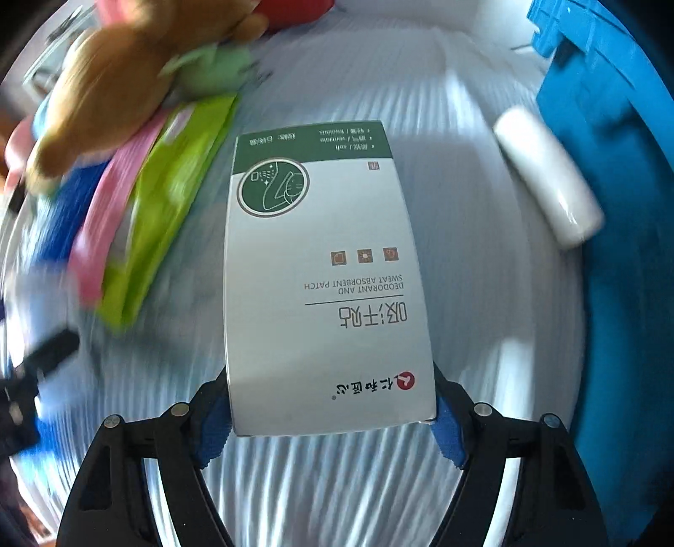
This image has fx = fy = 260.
Q1. What is the distance between pixel 146,236 and pixel 370,222, measured point to point? (in centimeters)
A1. Roughly 13.1 centimeters in a straight line.

Q2. Which lies at the greater depth: pixel 391,203 or pixel 146,236?
A2. Pixel 146,236 is the more distant one.

Q3. Tell me the distance from the viewpoint to pixel 271,382. (in centimeters)
A3. Roughly 8.3 centimeters.

Q4. Give me the range from the camera to pixel 293,319. (in centimeters)
A4. 8.8 centimeters.

